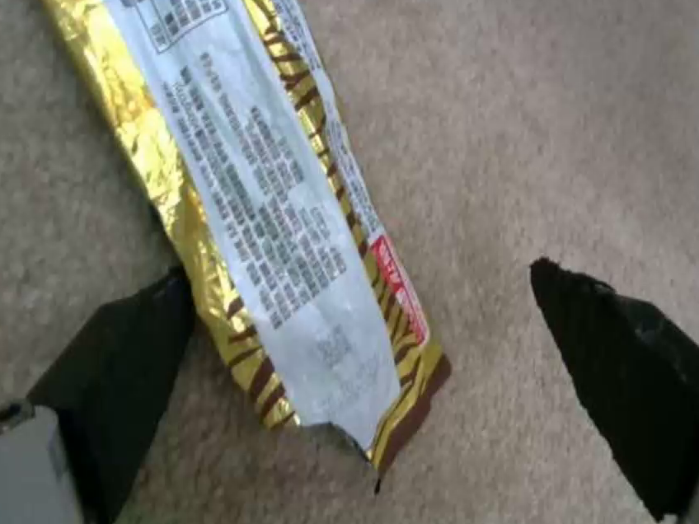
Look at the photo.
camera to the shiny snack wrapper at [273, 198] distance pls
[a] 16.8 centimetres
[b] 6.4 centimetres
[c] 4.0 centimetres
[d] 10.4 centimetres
[d]
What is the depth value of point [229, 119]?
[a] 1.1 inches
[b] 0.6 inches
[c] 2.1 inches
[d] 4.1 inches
[d]
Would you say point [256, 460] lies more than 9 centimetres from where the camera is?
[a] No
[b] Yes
[b]
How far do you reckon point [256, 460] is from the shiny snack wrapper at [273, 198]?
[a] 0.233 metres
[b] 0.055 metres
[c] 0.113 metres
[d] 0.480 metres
[b]
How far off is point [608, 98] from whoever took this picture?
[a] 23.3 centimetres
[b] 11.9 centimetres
[a]
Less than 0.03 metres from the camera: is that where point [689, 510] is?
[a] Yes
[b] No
[b]
